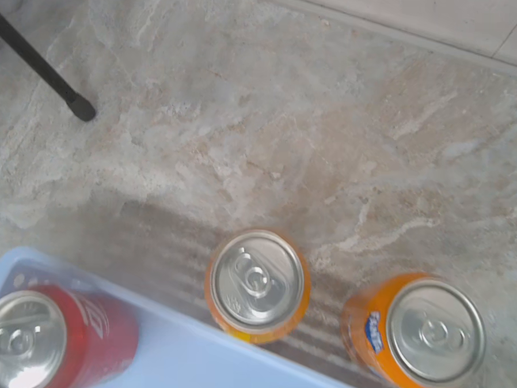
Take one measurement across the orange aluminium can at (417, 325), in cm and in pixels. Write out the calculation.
Actual size ≈ 6.1 cm
Edges: (386, 379), (444, 281)
Apparent size = √((444 - 386)² + (379 - 281)²) = 114 px
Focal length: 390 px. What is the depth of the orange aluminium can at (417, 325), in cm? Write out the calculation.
Distance from the camera = focal length × actual size / apparent size = 390 × 6.1 / 114 = 20.9 cm
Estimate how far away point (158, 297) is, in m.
0.341
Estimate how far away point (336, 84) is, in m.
0.394
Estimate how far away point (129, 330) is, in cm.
30.6
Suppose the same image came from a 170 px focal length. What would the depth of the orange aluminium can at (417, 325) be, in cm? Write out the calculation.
Distance from the camera = focal length × actual size / apparent size = 170 × 6.1 / 114 = 9.1 cm
